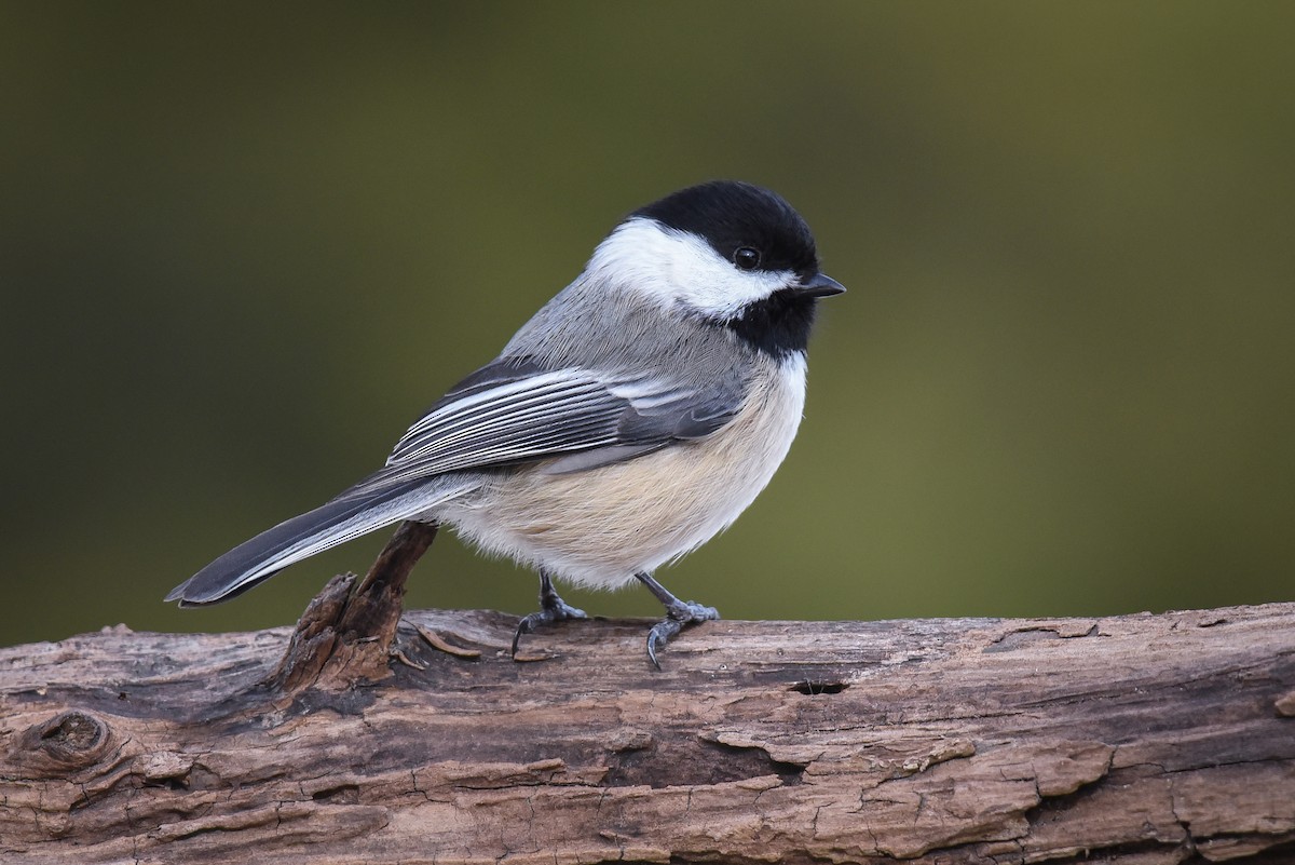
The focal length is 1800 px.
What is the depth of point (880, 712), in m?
0.26
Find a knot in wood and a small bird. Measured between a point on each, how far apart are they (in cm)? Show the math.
Knot in wood: pixel (69, 740), depth ≈ 26.2 cm
Small bird: pixel (601, 414), depth ≈ 29.7 cm
Difference in the image plane ≈ 9.0 cm
Depth difference = 29.7 − 26.2 = 3.5 cm
Straight-line distance = √(difference in the image plane² + depth difference²) = √(9.0² + 3.5²) = 9.7 cm
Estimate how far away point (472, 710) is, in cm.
27.1
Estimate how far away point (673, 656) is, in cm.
28.1
